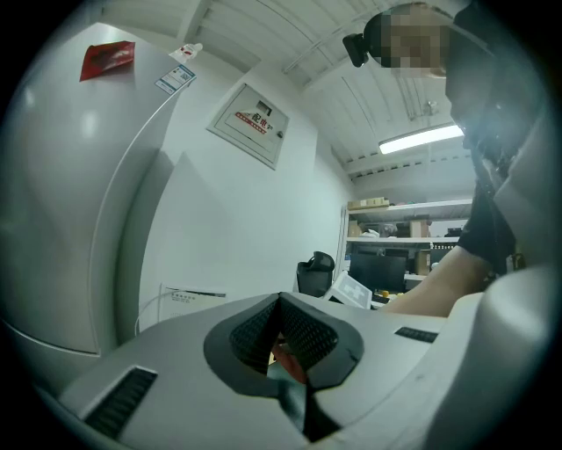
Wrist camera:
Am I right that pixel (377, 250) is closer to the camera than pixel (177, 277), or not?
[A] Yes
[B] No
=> B
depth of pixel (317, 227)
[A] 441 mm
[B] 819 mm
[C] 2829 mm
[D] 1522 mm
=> D
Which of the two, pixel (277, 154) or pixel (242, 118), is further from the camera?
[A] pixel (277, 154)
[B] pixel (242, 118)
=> A
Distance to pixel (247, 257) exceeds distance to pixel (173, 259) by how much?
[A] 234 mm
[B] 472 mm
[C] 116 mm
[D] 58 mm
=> A
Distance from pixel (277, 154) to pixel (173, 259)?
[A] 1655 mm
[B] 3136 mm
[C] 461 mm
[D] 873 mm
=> D
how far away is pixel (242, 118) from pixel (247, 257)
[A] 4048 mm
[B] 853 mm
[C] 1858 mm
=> B
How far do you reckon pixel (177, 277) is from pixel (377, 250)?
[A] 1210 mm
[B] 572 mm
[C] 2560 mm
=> C
